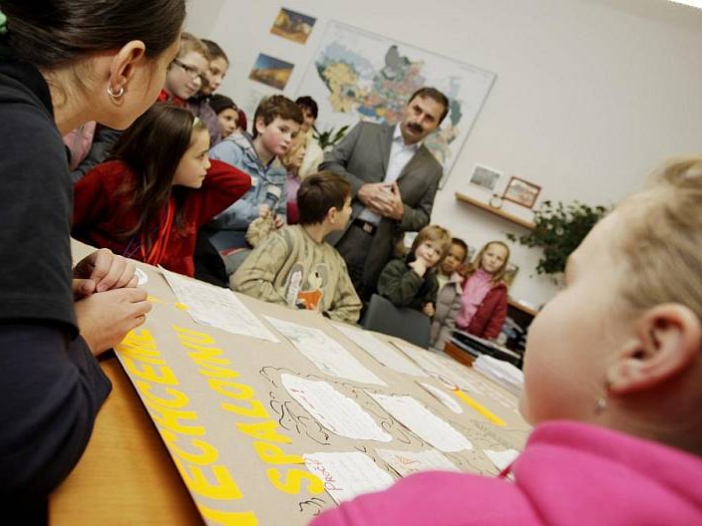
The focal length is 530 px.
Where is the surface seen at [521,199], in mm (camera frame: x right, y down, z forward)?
(1417, -528, 4452)

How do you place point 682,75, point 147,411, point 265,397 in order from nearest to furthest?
point 147,411, point 265,397, point 682,75

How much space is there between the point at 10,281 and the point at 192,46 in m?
2.30

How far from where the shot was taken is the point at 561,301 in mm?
458

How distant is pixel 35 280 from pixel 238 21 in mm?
4642

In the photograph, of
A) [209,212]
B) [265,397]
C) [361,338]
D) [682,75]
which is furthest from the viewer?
[682,75]

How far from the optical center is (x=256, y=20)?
455 centimetres

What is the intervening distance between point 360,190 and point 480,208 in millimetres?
1868

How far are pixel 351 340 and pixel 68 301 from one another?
40.5 inches

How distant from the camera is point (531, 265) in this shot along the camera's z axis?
14.5 feet

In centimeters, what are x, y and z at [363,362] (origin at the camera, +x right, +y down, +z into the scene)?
(3, 24, 130)

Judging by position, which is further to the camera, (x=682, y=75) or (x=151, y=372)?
(x=682, y=75)

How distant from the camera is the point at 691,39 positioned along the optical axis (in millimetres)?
4241

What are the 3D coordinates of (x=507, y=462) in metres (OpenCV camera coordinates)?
(0.30, 0.39, 1.03)

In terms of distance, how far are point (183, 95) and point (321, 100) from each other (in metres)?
2.18

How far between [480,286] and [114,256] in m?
3.49

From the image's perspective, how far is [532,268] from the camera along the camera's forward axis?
4.42 metres

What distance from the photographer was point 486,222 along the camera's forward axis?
4.50m

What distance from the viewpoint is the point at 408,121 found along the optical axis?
3.12 meters

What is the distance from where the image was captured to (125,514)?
0.48m

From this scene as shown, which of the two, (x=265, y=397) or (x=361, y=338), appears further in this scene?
(x=361, y=338)

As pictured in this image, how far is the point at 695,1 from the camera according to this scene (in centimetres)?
350
